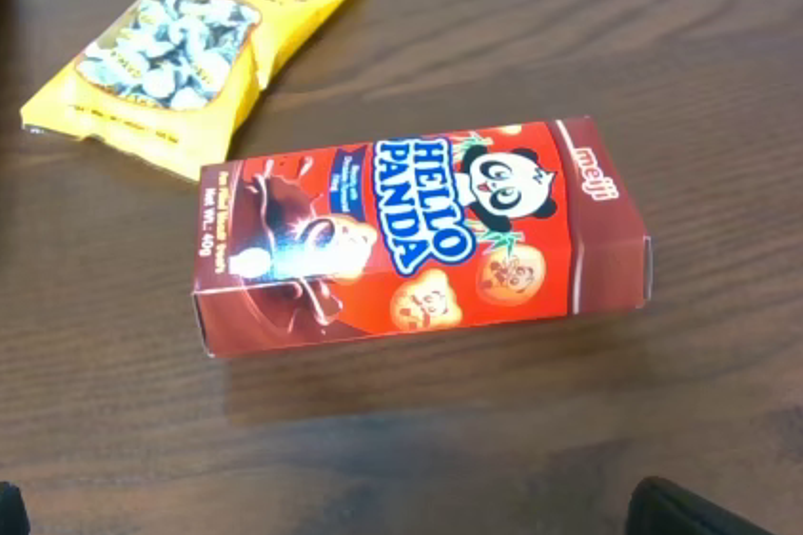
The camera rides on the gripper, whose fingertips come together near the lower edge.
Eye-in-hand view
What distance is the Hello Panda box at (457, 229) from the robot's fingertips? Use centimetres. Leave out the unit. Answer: 12
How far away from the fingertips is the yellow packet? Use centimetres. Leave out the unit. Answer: 24
